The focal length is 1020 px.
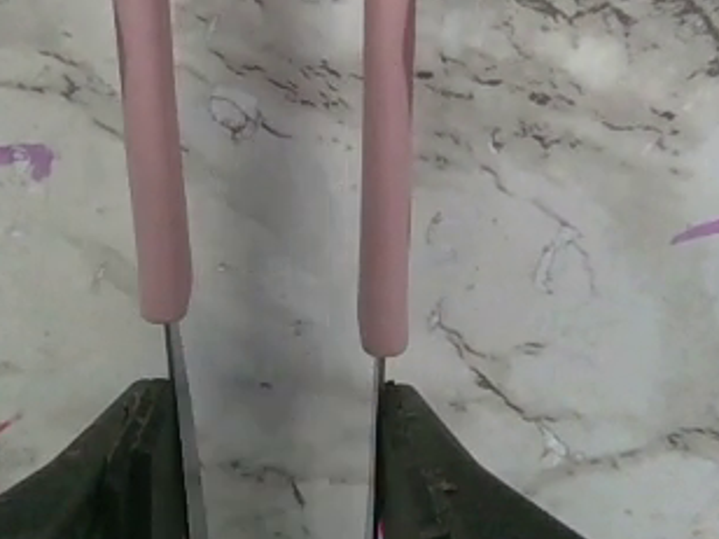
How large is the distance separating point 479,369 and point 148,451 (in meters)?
0.080

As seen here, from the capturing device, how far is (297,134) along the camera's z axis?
0.164 meters

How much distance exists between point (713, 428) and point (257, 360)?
0.084 m

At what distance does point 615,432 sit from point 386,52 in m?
0.080

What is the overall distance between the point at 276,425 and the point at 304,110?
0.055 metres

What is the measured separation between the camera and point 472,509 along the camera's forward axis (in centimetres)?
9.5

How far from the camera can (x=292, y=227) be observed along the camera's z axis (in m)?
0.168

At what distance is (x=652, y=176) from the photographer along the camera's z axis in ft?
0.567

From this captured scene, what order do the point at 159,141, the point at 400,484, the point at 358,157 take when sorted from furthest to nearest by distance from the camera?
the point at 358,157
the point at 159,141
the point at 400,484

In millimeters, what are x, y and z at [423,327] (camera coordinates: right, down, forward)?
(11, 10, 175)

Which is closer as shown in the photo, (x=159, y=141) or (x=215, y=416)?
(x=159, y=141)

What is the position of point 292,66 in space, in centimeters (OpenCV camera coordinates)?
(-1.1, -3.2, 16.2)

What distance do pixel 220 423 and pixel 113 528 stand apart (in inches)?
3.24

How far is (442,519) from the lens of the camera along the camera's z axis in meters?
0.092

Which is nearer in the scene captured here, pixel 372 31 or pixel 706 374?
pixel 372 31

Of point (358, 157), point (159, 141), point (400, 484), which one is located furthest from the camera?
point (358, 157)

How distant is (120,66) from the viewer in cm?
14.6

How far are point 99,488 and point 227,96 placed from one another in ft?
0.261

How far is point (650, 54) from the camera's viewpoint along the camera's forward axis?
0.551 ft

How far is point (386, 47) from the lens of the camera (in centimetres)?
15.7

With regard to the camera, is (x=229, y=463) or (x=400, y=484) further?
(x=229, y=463)

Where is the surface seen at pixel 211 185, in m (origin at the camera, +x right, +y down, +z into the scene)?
(-0.024, -0.014, 0.165)

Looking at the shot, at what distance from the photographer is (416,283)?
173 millimetres
